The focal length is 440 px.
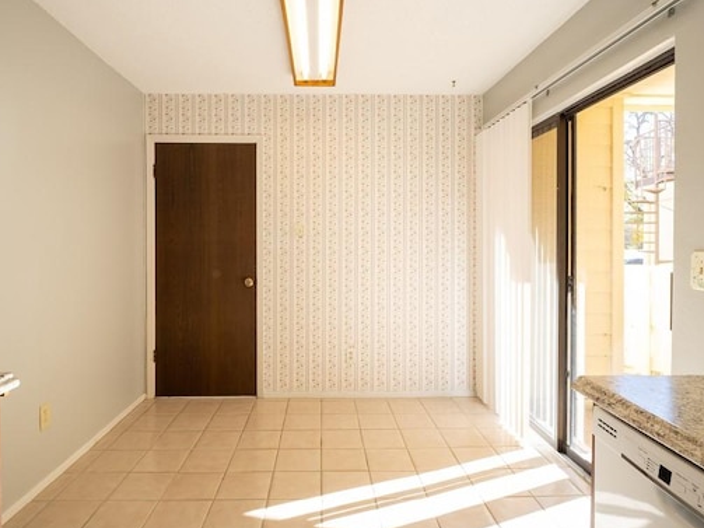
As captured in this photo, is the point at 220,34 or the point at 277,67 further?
the point at 277,67

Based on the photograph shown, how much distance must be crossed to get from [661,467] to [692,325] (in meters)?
0.98

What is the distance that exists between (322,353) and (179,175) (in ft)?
6.08

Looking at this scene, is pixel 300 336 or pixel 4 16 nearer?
pixel 4 16

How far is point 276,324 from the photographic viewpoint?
359 centimetres

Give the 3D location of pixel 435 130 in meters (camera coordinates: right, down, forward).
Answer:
(0.68, -1.08, 3.57)

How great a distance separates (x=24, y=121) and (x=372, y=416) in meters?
2.77

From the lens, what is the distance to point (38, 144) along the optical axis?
2150mm

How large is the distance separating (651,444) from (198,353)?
129 inches

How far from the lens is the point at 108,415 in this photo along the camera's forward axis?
9.71 ft

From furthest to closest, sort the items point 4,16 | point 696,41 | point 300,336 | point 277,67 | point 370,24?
point 300,336 > point 277,67 > point 370,24 > point 4,16 > point 696,41

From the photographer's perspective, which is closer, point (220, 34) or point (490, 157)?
point (220, 34)

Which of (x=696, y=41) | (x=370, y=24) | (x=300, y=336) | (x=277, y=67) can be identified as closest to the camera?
(x=696, y=41)

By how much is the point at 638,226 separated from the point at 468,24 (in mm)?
1555

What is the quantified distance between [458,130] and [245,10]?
1.99 meters

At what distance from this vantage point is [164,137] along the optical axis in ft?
11.4

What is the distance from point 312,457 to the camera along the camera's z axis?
263 cm

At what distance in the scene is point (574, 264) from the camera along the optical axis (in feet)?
8.61

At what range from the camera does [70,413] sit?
8.18ft

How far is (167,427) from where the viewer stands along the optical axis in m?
3.03

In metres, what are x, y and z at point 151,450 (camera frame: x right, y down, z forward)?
(-1.22, 1.13, 2.70)

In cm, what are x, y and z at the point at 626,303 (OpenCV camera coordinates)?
(175, 25, 291)

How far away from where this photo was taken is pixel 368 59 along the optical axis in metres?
2.82
